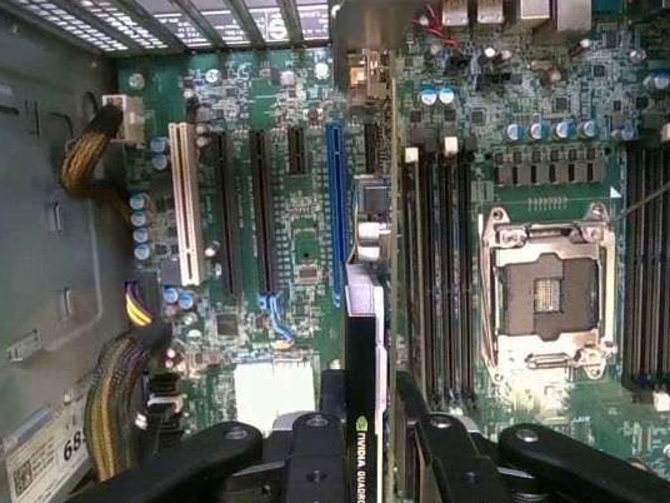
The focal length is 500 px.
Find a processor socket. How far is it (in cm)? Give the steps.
Pixel: (548, 273)
Endpoints: (545, 223), (551, 368)
Size in the image = √((551 - 545)² + (368 - 223)²) = 145 px
Real size ≈ 8.3 cm
Depth = focal length · real size / size in the image = 500 · 8.3 / 145 = 28.6 cm
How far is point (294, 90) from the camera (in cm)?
26.4
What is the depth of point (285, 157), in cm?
26.8
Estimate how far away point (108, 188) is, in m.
0.254
